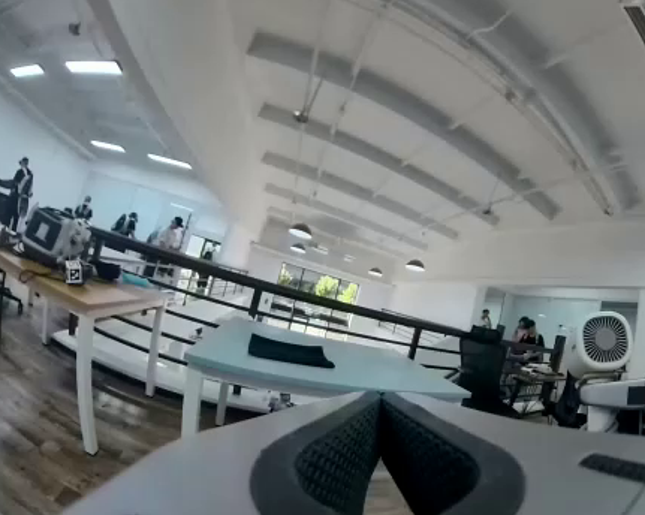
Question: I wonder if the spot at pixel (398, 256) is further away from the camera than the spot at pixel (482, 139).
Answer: Yes.

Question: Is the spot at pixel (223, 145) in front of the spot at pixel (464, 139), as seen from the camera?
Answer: No.

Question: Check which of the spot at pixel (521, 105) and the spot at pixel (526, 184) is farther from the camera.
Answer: The spot at pixel (526, 184).

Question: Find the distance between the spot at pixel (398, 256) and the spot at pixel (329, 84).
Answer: About 5.23 m.

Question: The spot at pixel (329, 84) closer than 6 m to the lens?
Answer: Yes.

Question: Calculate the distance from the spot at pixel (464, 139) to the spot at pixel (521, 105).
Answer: About 1.11 m.

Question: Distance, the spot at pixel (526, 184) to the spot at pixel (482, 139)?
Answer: About 1.30 m.

